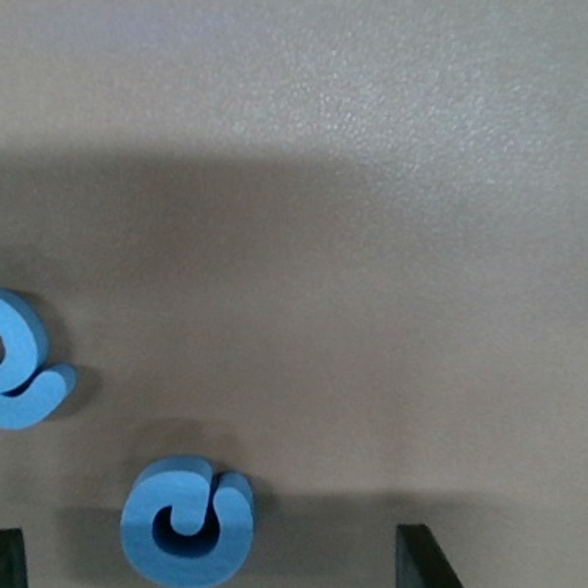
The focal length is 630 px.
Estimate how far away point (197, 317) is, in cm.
14.3
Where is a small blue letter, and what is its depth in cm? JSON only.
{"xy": [187, 523], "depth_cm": 14.7}
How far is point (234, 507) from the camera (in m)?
0.145
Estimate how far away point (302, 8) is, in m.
0.129
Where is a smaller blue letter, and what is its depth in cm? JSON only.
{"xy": [10, 393], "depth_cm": 14.4}
